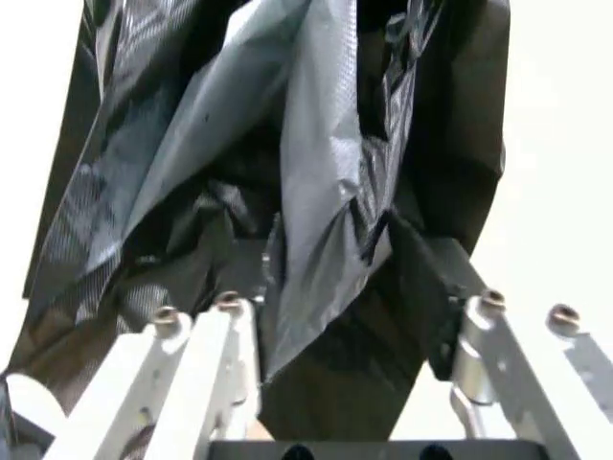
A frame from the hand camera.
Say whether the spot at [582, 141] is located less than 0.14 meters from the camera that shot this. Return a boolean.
false
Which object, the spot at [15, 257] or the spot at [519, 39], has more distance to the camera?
the spot at [15, 257]
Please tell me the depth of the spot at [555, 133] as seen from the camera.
0.255 meters
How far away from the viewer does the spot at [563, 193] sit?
0.263 meters
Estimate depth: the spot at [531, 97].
0.251 meters
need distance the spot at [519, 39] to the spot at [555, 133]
0.066 meters
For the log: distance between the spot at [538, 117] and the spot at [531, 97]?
0.014 meters
